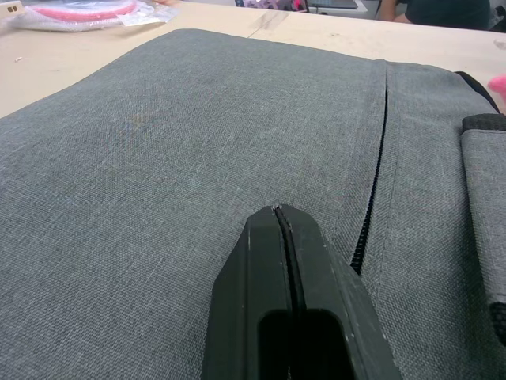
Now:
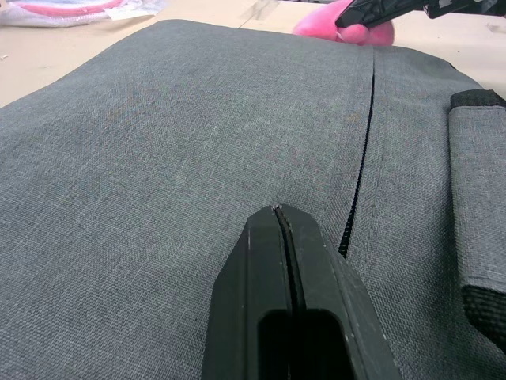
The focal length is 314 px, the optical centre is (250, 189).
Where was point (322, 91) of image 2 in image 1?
[335, 104]
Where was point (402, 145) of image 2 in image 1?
[414, 160]
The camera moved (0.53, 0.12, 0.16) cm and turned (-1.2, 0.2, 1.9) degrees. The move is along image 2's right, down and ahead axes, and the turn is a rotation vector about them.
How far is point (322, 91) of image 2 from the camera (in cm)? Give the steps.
In image 1: (335, 104)
Lens distortion: small
Corrected for the turn = (335, 104) rotated by (1.2, -0.2, -1.9) degrees = (331, 94)
Parallax in x = 331 - 322 = 9 px, too small to triangulate
Depth by eye ≈ 15.7 cm
